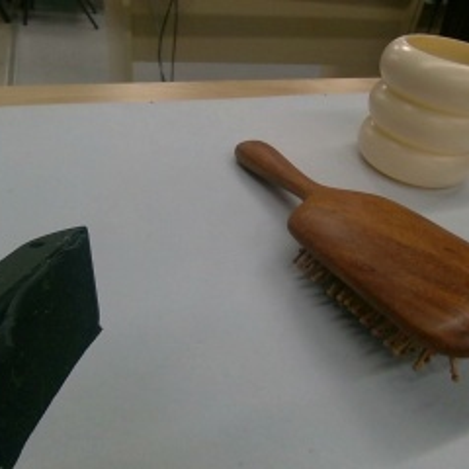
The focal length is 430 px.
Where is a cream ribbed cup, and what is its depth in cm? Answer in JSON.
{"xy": [448, 83], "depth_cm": 29.8}
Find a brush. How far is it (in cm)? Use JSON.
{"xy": [425, 288], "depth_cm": 18.3}
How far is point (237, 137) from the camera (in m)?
0.380
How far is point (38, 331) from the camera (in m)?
0.070
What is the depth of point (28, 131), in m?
0.336
